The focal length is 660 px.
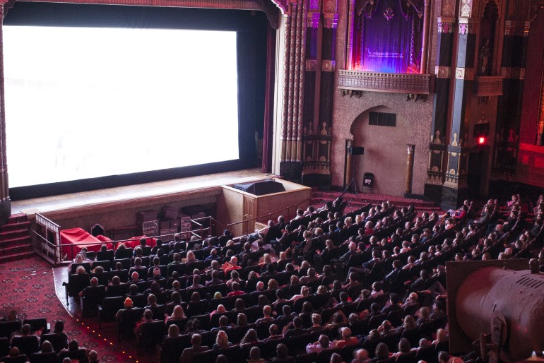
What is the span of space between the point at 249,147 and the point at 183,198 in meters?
4.58

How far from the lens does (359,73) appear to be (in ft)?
69.9

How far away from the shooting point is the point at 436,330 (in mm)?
9595

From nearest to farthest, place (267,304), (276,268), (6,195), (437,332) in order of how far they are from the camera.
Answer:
(437,332) → (267,304) → (276,268) → (6,195)

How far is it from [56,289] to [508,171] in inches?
602

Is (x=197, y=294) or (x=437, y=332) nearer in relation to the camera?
(x=437, y=332)

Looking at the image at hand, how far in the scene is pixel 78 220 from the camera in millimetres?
18031

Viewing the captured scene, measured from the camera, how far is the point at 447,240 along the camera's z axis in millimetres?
13810

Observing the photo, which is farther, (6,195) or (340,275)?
(6,195)

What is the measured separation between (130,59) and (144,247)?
780 centimetres

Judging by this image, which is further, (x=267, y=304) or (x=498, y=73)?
(x=498, y=73)

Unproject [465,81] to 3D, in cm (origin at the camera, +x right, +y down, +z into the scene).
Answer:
(597, -309, 2029)

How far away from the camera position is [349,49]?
21643 millimetres

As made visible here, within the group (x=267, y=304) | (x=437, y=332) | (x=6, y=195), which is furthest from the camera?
(x=6, y=195)

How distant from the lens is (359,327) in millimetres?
10268

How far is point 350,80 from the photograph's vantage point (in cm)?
2153

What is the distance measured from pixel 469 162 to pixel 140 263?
12.5m

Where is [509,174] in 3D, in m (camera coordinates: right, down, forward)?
(8.01, -0.23, 22.28)

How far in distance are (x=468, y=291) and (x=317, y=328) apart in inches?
273

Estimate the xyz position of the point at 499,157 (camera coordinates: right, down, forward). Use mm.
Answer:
(7702, -802, 22326)

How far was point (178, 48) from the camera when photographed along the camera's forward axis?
69.7 feet

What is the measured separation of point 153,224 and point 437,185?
9007 mm

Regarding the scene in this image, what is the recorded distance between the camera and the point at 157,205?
19560 millimetres
